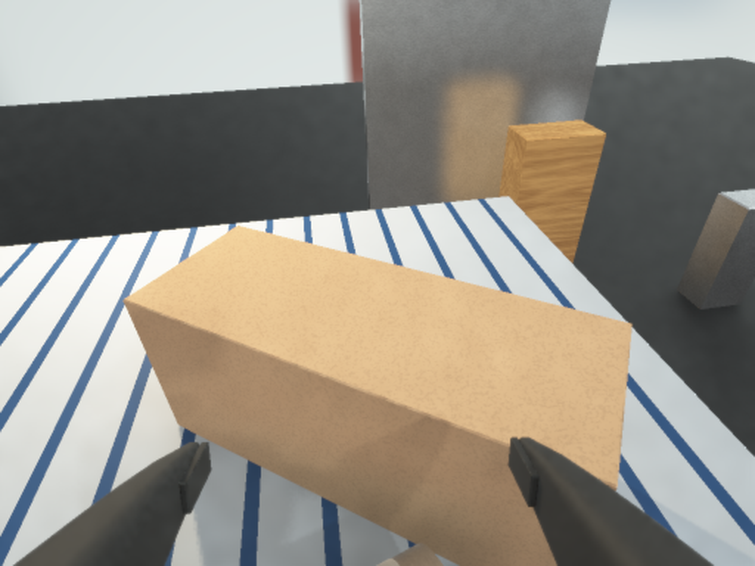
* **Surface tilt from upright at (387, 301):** 90°
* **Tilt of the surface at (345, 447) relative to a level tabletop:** 90°
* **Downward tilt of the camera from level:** 35°
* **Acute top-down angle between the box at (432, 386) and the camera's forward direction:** 62°
